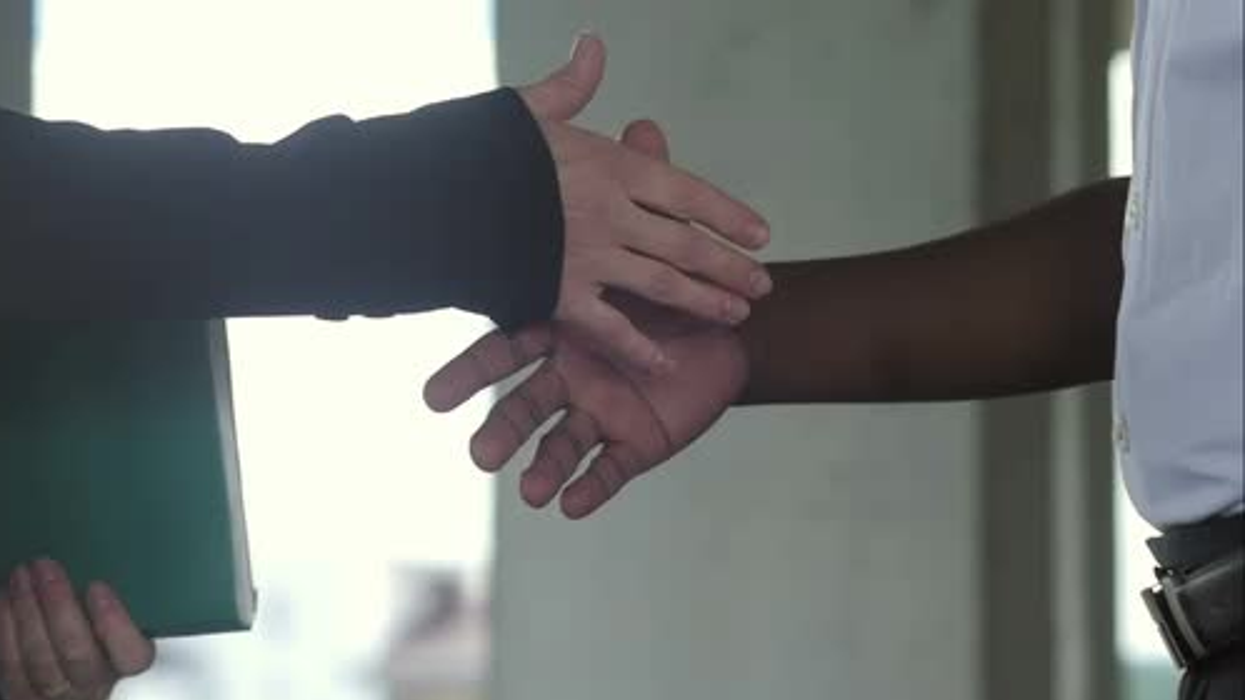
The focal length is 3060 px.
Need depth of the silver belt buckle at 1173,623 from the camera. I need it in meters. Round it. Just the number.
1.5
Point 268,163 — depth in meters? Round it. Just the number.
1.6
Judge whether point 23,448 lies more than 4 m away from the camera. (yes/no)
No.
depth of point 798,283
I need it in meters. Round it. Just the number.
1.9
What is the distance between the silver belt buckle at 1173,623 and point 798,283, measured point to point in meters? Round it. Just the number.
0.5
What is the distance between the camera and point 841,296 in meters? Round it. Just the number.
1.9
